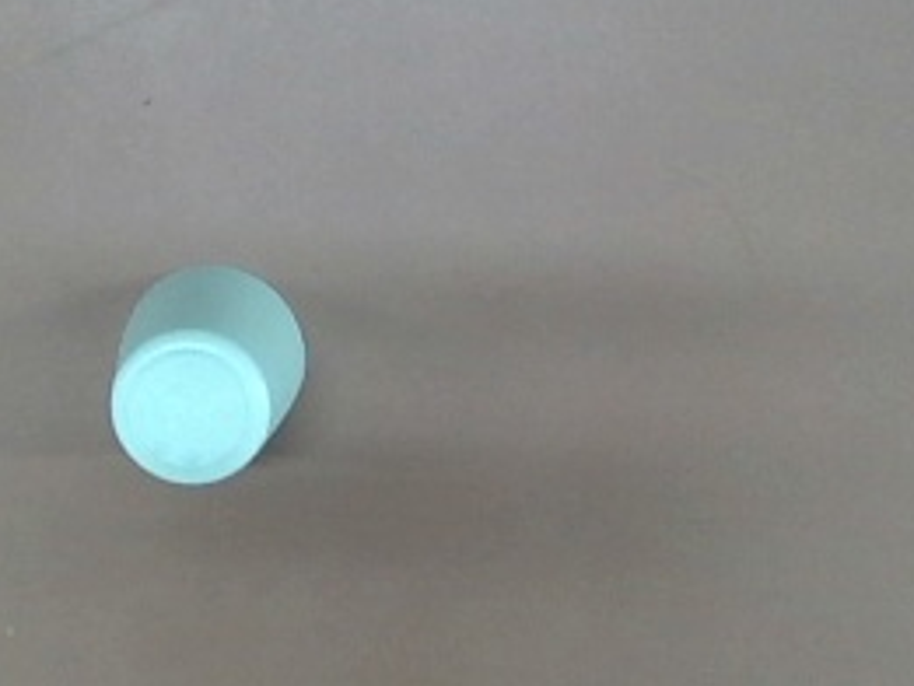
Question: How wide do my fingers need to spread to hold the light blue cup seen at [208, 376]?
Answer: 0.063 meters.

